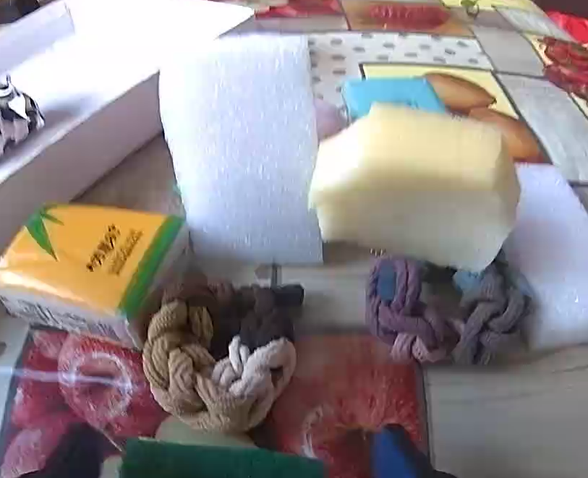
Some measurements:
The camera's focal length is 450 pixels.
Along the viewing direction, how far away is the point at (200, 83)? Reply in plain English.

From where the picture was taken, the point at (200, 83) is about 5.4 inches away.

What is the distance between the camera and the point at (223, 346)? Reply in plain English.

Seen from the camera, the point at (223, 346) lies at a depth of 5.8 inches.

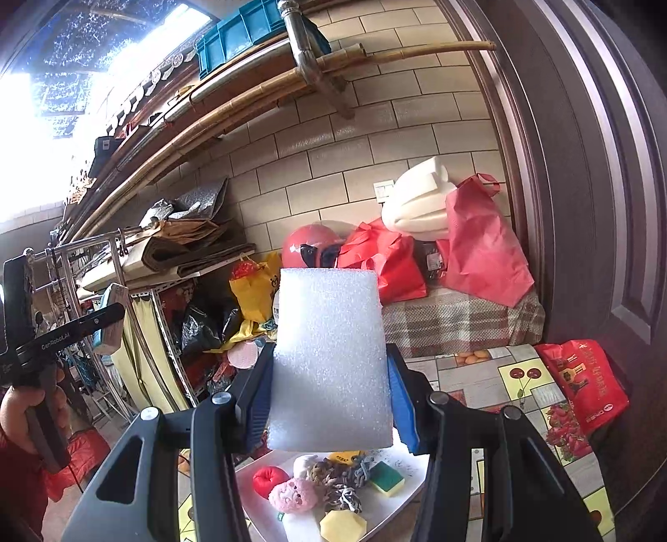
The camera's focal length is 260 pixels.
Along the viewing direction, how far away is the point at (363, 292)? Reply in plain English.

From where the picture was taken, the point at (363, 292) is about 4.9 inches away.

What is the distance between the camera and the point at (397, 376)? Reply in plain English.

Seen from the camera, the point at (397, 376) lies at a depth of 3.5 inches.

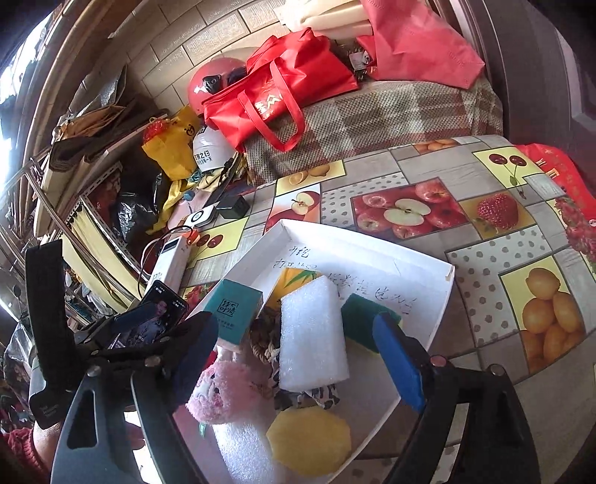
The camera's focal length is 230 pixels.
Along the viewing direction, how far away is the point at (138, 105)? Reply in plain English.

From where the picture was taken, the point at (138, 105) is about 26.5 inches away.

What is the distance between the camera and the point at (345, 351)? Reply in plain English.

Seen from the camera, the point at (345, 351) lies at a depth of 6.0 inches.

